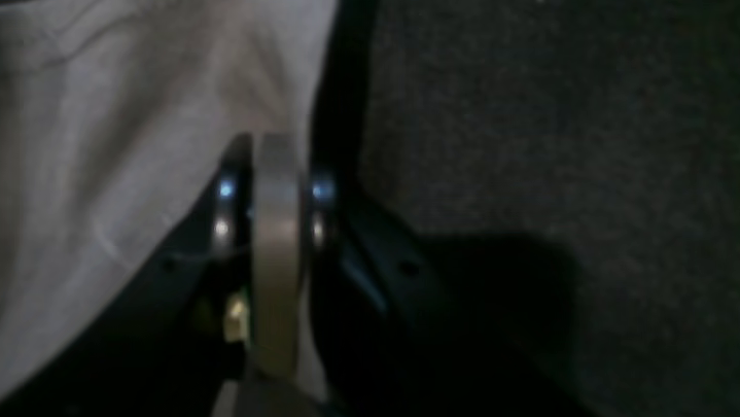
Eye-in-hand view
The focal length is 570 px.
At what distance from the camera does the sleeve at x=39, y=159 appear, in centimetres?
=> 13
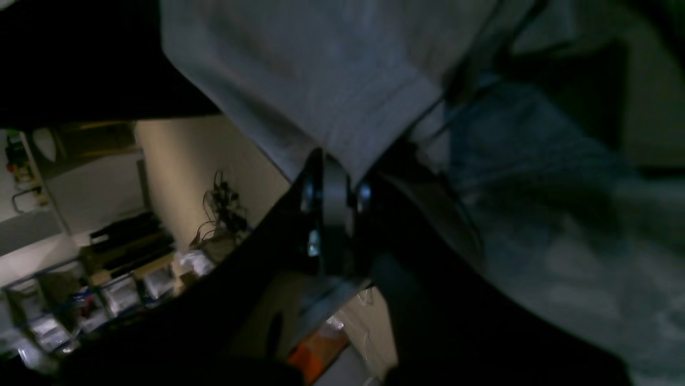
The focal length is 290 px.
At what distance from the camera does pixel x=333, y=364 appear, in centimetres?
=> 183
